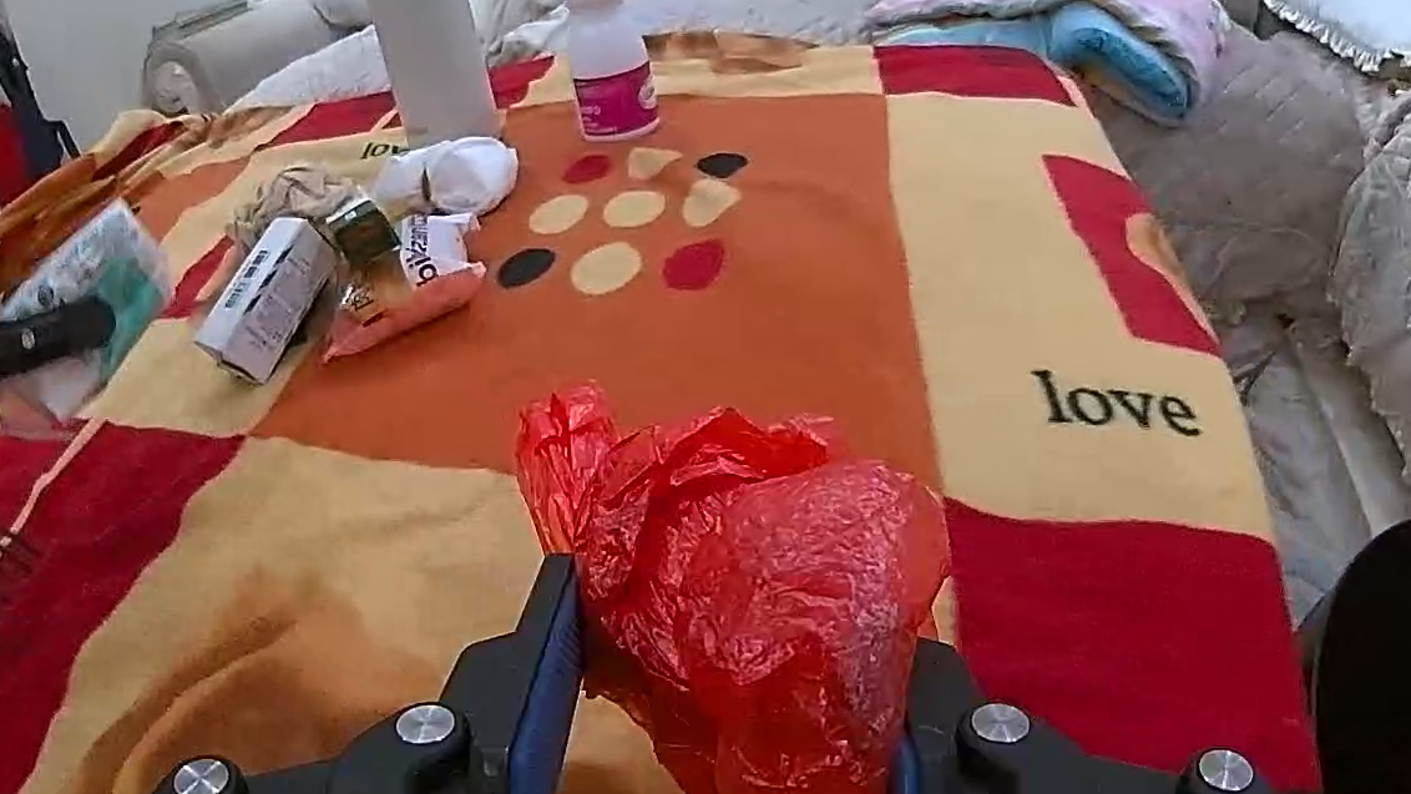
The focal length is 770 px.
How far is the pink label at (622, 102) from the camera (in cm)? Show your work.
Physical size ~ 4.7 cm
Endpoints: (580, 111), (656, 95)
Size in pixels = sqrt((656 - 580)**2 + (111 - 95)**2) = 78 px
Depth = focal length * physical size / size in pixels = 770 * 4.7 / 78 = 46.4 cm
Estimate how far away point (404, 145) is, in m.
0.508
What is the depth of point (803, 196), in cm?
34.4
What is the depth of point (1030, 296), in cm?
26.5
